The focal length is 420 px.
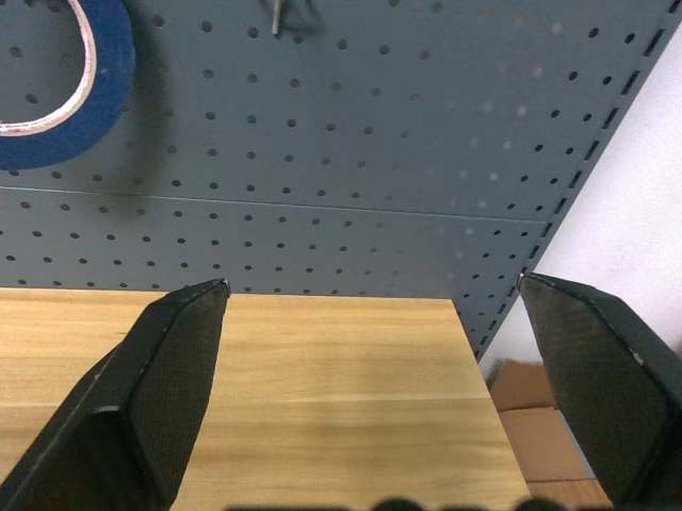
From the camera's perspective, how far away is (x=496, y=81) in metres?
0.25

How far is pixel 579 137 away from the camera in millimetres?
277

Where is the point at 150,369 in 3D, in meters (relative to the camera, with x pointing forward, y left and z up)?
(0.066, 0.029, -0.019)

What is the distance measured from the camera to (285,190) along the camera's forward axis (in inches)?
11.47

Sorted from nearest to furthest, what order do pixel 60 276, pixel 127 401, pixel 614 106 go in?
pixel 127 401, pixel 614 106, pixel 60 276

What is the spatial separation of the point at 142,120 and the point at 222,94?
0.05 meters

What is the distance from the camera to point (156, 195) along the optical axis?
28.3cm

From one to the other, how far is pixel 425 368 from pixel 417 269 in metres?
0.08

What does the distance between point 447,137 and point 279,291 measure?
7.05 inches

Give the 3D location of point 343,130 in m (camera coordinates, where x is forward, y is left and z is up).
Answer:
(0.261, -0.006, 0.077)

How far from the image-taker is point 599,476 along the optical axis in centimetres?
7.3

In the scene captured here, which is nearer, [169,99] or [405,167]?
[169,99]

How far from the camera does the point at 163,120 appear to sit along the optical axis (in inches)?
9.76

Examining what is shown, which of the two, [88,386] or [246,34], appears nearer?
[88,386]

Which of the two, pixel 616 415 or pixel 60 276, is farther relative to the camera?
pixel 60 276

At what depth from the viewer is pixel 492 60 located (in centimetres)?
24.0

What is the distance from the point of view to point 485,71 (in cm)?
24.4

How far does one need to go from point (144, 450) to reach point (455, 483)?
0.24 m

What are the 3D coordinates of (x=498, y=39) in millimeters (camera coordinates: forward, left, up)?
(233, -92, 120)

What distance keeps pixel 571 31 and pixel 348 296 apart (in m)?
0.24

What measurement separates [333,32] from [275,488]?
0.843 feet

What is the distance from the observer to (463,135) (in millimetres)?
271

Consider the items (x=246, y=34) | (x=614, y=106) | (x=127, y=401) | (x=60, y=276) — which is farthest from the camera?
(x=60, y=276)
